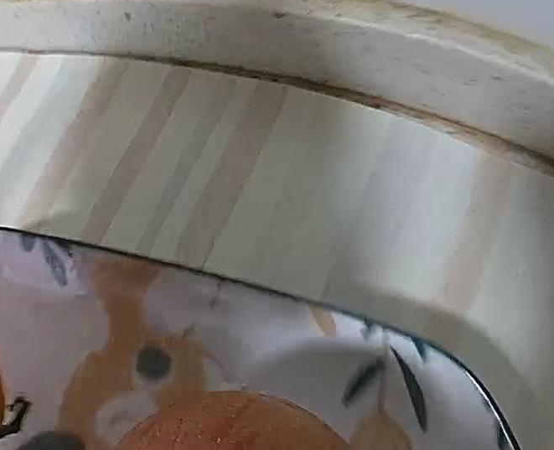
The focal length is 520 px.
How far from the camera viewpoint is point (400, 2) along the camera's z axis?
0.16 metres

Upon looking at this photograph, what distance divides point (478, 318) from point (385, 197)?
52 millimetres

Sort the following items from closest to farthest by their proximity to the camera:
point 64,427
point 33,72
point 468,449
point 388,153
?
point 468,449, point 64,427, point 388,153, point 33,72

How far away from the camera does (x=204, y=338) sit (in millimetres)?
154

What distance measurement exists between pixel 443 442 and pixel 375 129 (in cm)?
11.3

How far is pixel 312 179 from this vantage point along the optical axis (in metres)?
0.19

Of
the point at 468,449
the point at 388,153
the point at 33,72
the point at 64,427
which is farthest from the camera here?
the point at 33,72

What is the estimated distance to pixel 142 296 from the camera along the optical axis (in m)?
0.16

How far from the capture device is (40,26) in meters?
0.22

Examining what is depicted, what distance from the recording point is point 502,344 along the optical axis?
15.3cm

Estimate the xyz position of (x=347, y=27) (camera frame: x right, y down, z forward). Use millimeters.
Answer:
(24, -68, 165)

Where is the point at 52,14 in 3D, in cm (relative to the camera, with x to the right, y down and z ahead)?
(-9.7, -10.4, 21.1)

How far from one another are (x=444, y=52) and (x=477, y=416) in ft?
0.36

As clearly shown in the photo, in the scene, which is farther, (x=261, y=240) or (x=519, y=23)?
(x=261, y=240)

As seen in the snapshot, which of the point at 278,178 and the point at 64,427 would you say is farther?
the point at 278,178

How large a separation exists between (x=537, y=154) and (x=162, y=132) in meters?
0.14

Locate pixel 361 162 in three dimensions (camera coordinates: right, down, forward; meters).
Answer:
(0.030, -0.023, 0.186)

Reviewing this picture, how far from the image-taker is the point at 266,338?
0.15m

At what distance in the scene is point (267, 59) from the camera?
198 millimetres

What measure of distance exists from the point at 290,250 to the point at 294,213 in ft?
0.05

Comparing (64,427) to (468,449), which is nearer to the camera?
(468,449)

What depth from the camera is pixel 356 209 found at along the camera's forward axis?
0.18 metres
